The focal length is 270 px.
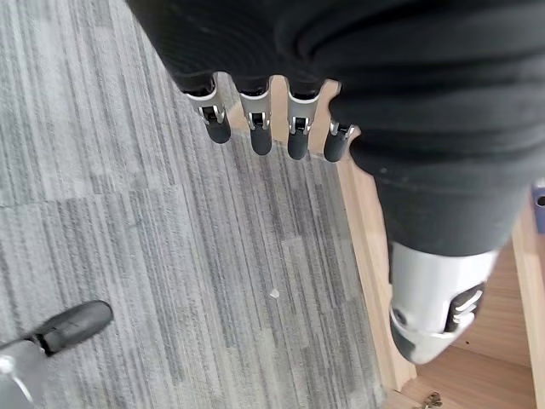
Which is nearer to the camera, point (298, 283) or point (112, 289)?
point (112, 289)

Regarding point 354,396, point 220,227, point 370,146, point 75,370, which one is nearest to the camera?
point 370,146

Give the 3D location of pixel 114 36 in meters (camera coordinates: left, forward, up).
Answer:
(0.356, 0.576, 0.397)

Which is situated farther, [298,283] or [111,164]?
[298,283]

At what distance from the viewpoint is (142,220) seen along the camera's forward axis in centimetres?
57.0

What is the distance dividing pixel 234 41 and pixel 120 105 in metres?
0.629

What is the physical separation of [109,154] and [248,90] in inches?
21.35

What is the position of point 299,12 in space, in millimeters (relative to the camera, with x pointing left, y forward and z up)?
(-4, 54, 42)

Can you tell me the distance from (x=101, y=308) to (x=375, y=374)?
0.859 metres

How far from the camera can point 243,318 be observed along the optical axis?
0.675 metres

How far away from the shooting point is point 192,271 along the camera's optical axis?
2.024ft

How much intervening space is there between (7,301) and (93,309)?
12.6cm

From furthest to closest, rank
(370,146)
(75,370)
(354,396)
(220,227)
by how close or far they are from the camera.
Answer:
1. (354,396)
2. (220,227)
3. (75,370)
4. (370,146)

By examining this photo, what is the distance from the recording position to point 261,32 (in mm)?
62

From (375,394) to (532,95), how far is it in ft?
3.548

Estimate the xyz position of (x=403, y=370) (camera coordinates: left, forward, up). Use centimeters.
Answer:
(-40.8, 88.9, -49.5)

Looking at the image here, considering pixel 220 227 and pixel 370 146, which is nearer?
pixel 370 146

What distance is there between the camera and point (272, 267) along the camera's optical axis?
0.733 metres

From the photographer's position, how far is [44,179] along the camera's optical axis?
1.600 ft

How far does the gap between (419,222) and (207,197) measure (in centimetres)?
62.3

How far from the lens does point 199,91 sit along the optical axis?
0.119m

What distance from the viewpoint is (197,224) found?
0.633 metres

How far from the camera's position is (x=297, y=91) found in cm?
12.7
